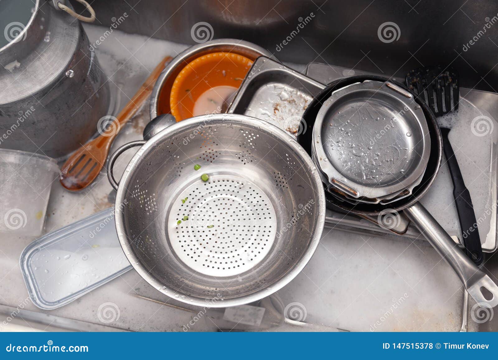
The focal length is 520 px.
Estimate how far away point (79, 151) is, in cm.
80.3
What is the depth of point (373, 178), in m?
0.683
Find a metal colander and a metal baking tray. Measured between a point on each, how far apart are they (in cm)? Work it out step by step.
Metal colander: pixel (219, 209), depth ≈ 71.6 cm
Metal baking tray: pixel (287, 113), depth ≈ 76.8 cm
Offset in the image plane ≈ 16.8 cm
Depth offset = 76.8 − 71.6 = 5.2 cm
Straight-line distance = √(offset in the image plane² + depth offset²) = √(16.8² + 5.2²) = 17.6 cm
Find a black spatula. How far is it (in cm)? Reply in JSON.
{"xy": [440, 104], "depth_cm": 76.0}
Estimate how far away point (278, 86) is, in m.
0.771
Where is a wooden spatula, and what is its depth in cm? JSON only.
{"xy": [101, 144], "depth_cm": 80.1}
